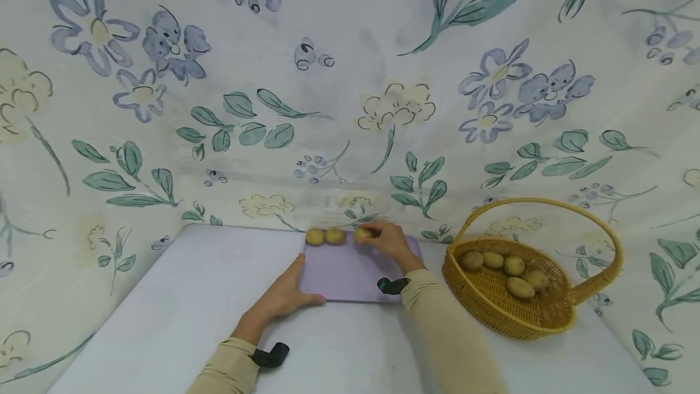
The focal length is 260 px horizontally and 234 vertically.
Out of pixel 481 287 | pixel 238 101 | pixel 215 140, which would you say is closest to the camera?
pixel 238 101

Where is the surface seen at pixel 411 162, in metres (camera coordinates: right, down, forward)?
(0.108, -0.079, 0.522)

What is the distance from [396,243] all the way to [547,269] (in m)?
0.359

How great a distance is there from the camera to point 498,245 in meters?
0.649

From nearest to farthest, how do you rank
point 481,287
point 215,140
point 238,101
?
point 238,101
point 215,140
point 481,287

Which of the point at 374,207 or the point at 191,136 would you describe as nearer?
the point at 191,136

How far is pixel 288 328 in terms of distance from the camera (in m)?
0.480

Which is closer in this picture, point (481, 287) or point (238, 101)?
point (238, 101)

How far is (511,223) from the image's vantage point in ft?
2.080

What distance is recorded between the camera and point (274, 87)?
1.401ft

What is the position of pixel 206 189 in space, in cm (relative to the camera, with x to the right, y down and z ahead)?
(-34.8, -2.0, 60.1)

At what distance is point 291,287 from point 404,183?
328 millimetres

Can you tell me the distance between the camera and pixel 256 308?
44.7 centimetres

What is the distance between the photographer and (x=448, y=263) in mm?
594

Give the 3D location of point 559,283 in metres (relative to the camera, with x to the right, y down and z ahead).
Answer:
(0.440, 0.208, 0.566)

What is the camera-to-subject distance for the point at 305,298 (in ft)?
1.646

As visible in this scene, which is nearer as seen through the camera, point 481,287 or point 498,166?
point 498,166

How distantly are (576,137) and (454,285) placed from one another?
15.72 inches

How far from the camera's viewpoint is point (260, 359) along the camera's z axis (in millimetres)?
410

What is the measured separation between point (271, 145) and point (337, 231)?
290 millimetres

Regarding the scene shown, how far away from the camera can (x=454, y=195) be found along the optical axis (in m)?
0.595

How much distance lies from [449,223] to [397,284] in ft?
0.839

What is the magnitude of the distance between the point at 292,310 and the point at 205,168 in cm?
37.1
